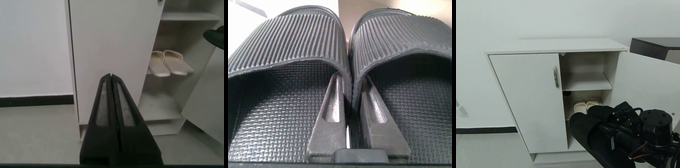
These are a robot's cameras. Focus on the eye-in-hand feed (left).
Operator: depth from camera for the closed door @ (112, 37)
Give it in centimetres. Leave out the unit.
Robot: 38.1
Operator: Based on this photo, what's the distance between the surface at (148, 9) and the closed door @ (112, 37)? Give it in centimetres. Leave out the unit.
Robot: 10.1
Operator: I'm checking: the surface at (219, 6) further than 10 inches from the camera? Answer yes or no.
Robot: yes
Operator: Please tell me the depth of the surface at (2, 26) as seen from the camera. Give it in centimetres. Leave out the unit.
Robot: 53.3
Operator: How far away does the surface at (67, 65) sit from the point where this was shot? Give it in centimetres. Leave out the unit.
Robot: 67.2
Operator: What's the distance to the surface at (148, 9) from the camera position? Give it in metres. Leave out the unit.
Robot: 0.359
